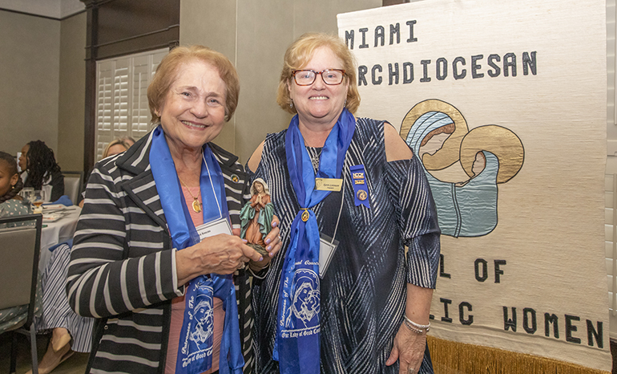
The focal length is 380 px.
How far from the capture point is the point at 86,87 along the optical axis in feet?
21.5

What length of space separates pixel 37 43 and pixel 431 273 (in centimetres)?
843

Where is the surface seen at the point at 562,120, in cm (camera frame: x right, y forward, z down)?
(123, 184, -32)

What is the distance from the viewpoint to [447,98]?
6.88 ft

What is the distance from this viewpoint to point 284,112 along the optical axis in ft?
11.6

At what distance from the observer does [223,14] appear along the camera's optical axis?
312cm

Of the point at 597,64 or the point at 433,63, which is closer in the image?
the point at 597,64

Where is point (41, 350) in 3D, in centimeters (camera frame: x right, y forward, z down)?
(-207, 297, 127)

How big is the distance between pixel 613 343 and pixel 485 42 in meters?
2.56

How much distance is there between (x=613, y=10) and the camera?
2.84 meters

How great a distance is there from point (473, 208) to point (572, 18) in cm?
100

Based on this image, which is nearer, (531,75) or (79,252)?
(79,252)

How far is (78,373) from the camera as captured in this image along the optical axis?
2.66m

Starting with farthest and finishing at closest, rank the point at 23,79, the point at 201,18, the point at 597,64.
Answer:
the point at 23,79
the point at 201,18
the point at 597,64

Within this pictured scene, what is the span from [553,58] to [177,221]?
187 centimetres

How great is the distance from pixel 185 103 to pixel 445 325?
1780 millimetres

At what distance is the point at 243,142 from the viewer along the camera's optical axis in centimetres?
323

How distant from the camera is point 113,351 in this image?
1.09 m

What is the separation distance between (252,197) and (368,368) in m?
0.72

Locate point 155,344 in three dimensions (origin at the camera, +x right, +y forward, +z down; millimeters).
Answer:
(-434, 1083, 445)

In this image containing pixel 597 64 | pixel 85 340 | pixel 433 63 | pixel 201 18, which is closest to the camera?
pixel 597 64

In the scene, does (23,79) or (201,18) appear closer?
(201,18)

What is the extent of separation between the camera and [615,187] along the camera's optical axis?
9.23ft
